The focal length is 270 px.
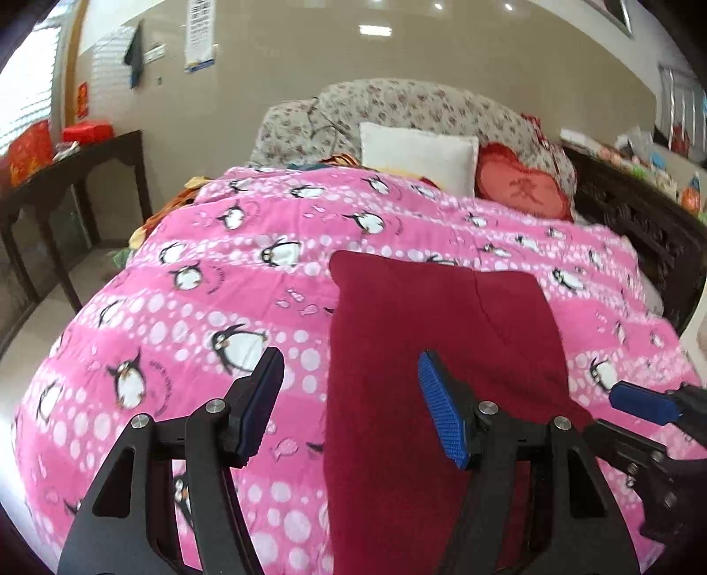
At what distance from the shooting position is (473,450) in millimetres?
60

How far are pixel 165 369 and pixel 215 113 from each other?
1405 millimetres

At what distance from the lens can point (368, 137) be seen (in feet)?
2.658

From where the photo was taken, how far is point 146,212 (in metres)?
1.374

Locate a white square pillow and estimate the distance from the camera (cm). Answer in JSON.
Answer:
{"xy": [418, 155], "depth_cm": 76.4}

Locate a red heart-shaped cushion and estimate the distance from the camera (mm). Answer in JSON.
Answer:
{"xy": [522, 190], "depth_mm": 746}

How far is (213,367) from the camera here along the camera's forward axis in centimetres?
20.5

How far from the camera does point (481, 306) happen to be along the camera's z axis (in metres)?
0.199

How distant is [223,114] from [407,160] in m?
0.999

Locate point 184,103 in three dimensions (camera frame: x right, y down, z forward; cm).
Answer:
(-89.2, -100.1, 100.7)

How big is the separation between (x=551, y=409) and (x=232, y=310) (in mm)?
281

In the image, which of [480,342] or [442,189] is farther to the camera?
[442,189]

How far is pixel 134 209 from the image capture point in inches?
53.55

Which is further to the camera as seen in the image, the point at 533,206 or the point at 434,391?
the point at 533,206

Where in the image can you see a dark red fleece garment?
(442, 354)

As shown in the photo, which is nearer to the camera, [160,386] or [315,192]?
[160,386]

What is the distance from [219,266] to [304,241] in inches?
4.20

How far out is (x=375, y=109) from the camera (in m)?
0.810

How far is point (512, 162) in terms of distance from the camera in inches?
31.74

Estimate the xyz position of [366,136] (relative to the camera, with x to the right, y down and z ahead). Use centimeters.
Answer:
(5.8, -51.1, 81.2)
